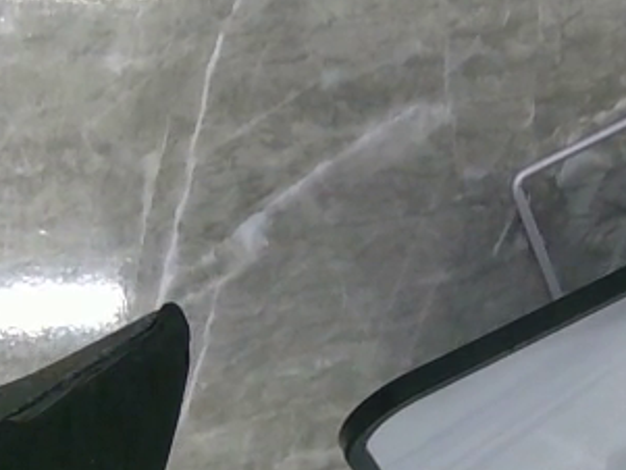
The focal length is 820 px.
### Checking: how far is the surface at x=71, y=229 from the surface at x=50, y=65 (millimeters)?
58 millimeters.

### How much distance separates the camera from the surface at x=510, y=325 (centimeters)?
17.7 centimeters.

